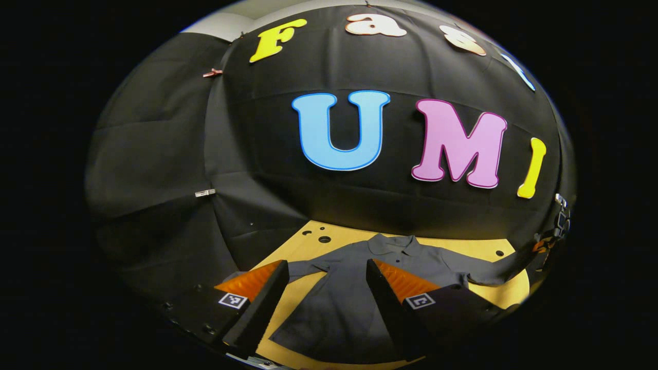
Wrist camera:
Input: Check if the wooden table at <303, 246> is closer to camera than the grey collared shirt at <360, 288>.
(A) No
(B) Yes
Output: (A) No
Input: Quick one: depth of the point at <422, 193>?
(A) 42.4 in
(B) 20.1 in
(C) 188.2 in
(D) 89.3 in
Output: (B) 20.1 in
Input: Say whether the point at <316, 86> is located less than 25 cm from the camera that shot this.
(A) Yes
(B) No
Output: (B) No
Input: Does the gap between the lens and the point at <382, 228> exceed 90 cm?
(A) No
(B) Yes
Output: (A) No
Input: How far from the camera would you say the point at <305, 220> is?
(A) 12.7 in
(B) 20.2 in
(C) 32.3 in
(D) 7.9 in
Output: (C) 32.3 in
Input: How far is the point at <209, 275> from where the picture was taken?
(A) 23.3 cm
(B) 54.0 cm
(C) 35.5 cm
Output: (B) 54.0 cm
